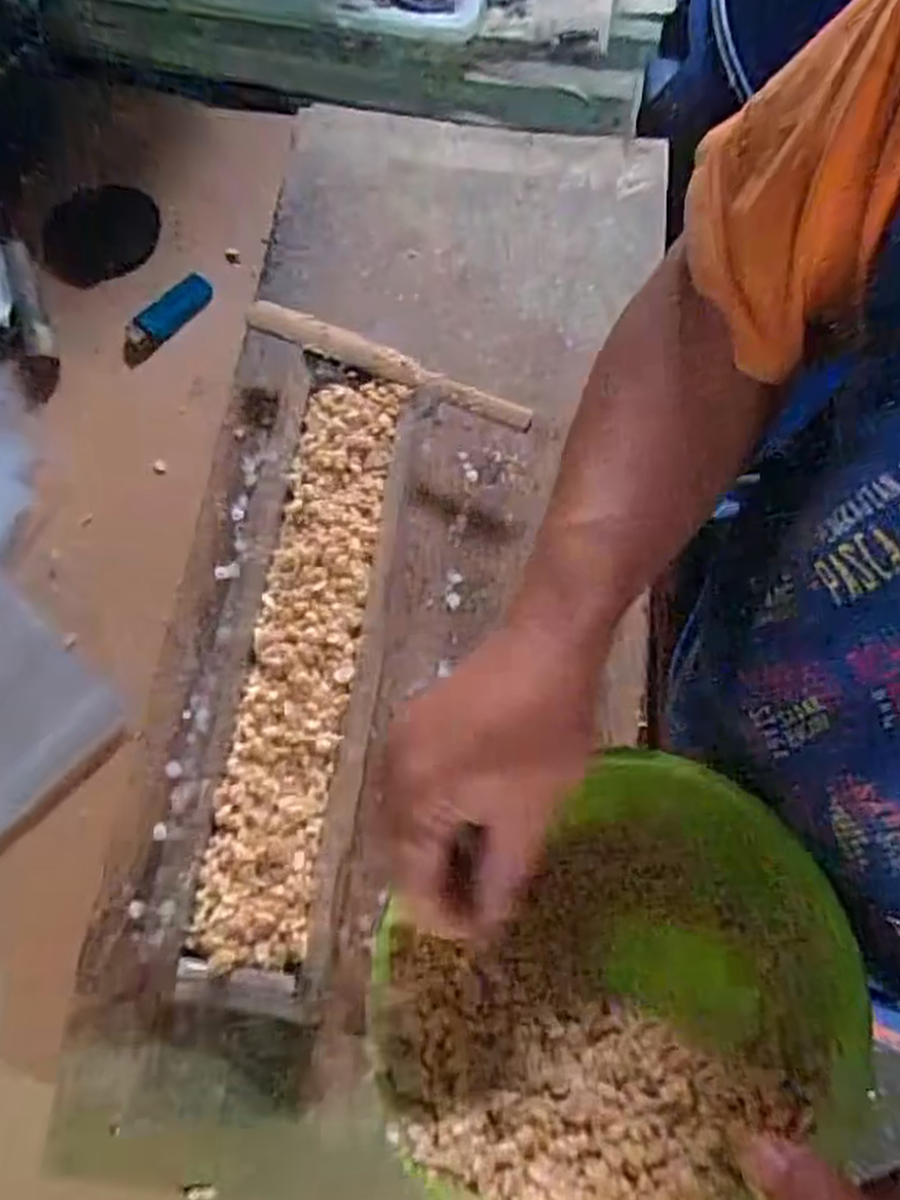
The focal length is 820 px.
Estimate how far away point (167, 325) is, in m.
0.65
